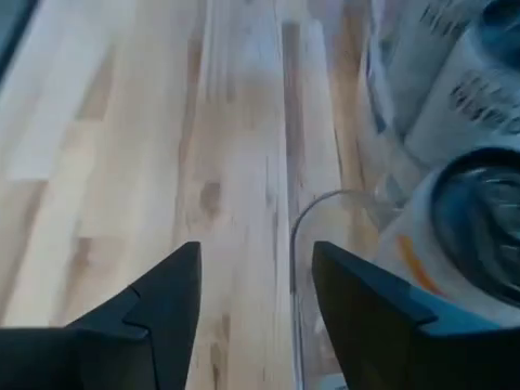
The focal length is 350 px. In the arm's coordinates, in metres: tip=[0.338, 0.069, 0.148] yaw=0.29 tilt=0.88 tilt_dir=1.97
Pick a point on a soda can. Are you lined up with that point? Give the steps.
Soda can: pixel (434, 20)
Where the gripper would land if lowered vertically: (271, 333)
Gap right in the image ≈ 0.088 m
Gap up in the image ≈ 0.123 m
Image right, in the arm's axes = (cos(yaw), sin(yaw)) = (cos(0.29), sin(0.29)) = (0.958, 0.286)
Image up, in the arm's axes = (-sin(yaw), cos(yaw)) = (-0.286, 0.958)
Move = gap right · image right + gap up · image up = 0.088 · (0.958, 0.286) + 0.123 · (-0.286, 0.958) = (0.049, 0.143) m
Goal = tip + move = (0.338, 0.069) + (0.049, 0.143) = (0.387, 0.212) m
Length of the move = √(0.049² + 0.143²) = 0.151 m
Lined up (within 0.02 m)? 0.151 ≥ 0.02, so no
